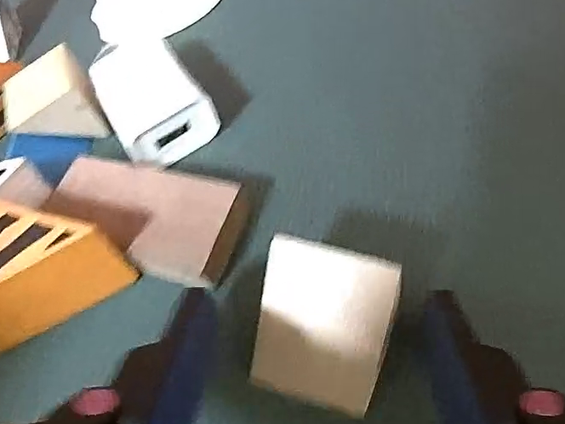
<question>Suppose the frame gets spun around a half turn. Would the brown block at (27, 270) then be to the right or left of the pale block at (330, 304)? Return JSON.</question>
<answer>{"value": "right"}</answer>
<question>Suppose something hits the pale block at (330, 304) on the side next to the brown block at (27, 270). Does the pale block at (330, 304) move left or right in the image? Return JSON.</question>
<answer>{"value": "right"}</answer>
